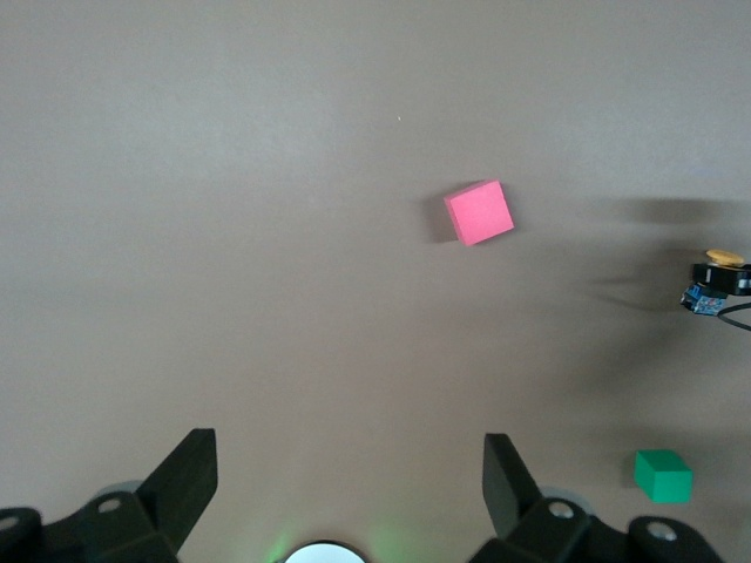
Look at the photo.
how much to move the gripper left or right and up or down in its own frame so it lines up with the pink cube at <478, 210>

Go 124 mm right and 118 mm up.

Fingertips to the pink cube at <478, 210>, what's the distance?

411 mm in a straight line.

